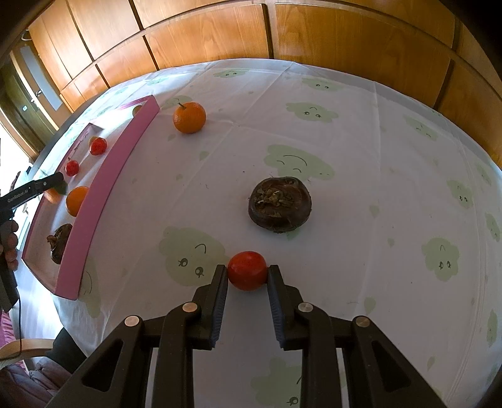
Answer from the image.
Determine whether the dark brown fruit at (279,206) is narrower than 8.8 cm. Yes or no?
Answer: Yes
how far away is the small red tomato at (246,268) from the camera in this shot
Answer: 11.5 cm
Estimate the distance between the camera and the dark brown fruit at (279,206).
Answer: 12.8 cm
